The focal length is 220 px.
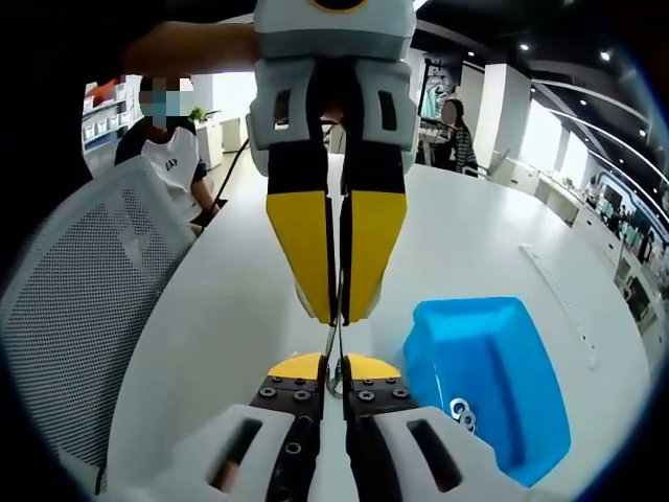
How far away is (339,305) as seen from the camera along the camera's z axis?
7.8cm

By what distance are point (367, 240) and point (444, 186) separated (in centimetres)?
56.1

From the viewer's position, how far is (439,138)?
1808 millimetres

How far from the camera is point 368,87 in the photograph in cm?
8.0

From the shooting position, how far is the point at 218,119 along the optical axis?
289.8 cm

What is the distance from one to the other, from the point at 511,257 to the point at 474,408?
0.29 meters

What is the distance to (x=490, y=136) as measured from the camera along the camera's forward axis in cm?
283.0

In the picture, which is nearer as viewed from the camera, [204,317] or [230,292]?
[204,317]

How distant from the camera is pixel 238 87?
3.08 m

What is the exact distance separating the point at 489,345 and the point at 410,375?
3.87 inches

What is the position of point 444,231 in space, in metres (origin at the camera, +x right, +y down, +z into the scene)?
(0.182, -0.040, 0.337)

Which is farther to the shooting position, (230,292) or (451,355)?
(230,292)

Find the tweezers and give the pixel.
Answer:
[333,349]

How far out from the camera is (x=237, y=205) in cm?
35.5

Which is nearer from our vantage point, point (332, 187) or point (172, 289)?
point (172, 289)

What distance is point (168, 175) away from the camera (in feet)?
1.86

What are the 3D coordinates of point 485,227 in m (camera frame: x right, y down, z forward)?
(0.301, -0.057, 0.369)

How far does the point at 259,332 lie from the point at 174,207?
221 mm
